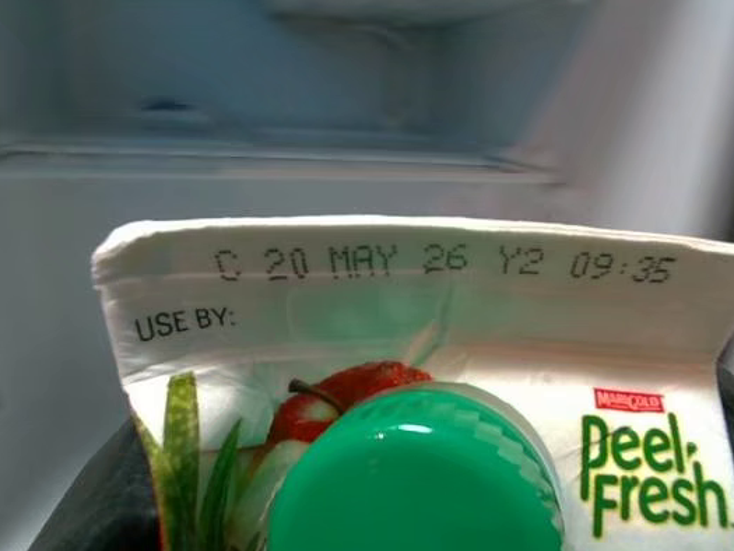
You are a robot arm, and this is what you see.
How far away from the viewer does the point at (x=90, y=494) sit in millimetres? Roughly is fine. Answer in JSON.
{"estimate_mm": 62}
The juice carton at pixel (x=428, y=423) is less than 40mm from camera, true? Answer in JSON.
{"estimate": false}
